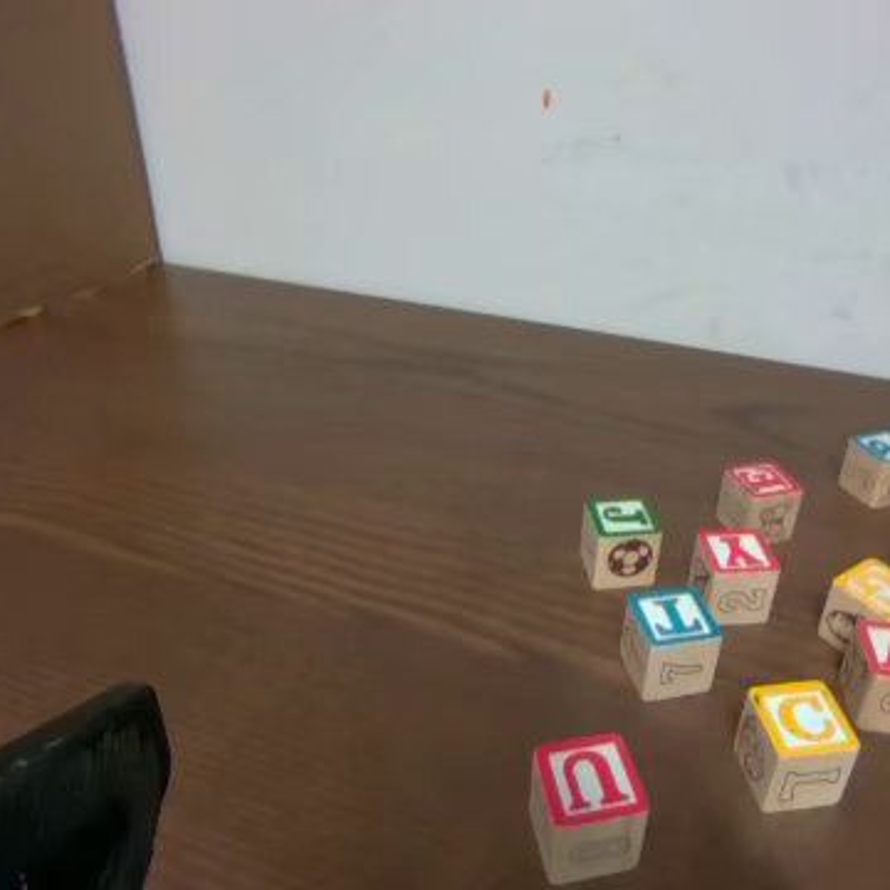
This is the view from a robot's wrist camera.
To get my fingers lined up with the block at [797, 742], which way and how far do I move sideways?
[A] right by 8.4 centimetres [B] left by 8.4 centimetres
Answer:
A
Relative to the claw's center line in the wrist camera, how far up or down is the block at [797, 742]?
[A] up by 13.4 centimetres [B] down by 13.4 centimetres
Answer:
B
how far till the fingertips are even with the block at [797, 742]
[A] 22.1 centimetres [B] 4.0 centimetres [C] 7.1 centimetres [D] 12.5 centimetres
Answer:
D
